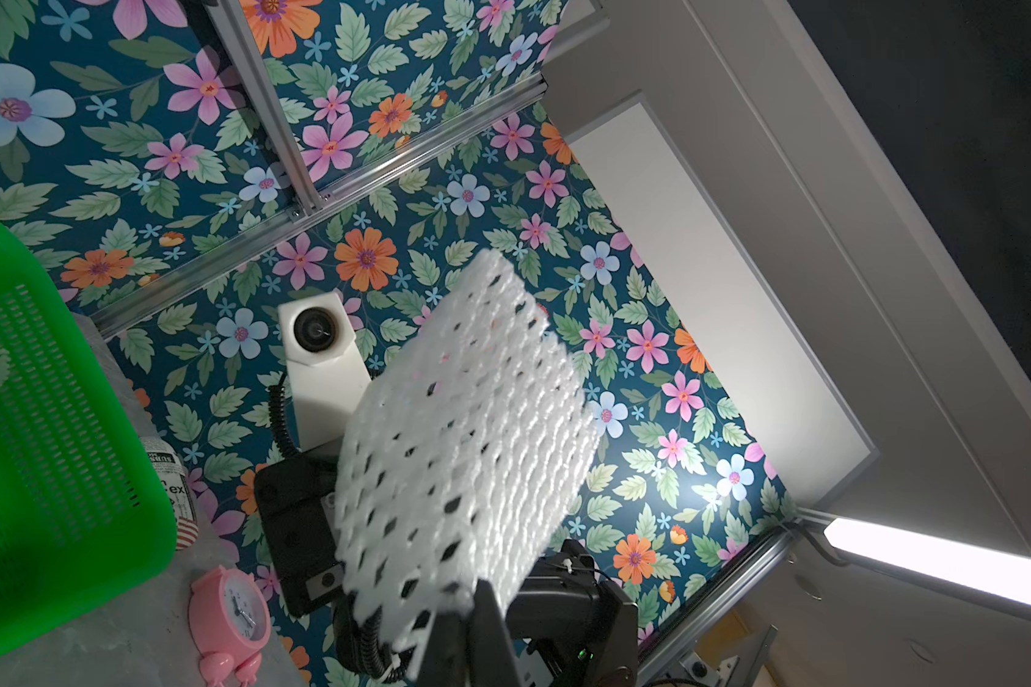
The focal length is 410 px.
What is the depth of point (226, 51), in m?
0.411
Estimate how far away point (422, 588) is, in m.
0.093
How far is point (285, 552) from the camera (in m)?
0.186
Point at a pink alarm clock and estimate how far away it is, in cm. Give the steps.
Location: (233, 621)
Edges: (192, 639), (271, 621)
Size in the image = sqrt((271 - 192)^2 + (639 - 621)^2) = 81 px
Physical size ≈ 10.4 cm
Distance from the camera = focal length * physical size / size in the image = 410 * 10.4 / 81 = 52.6 cm
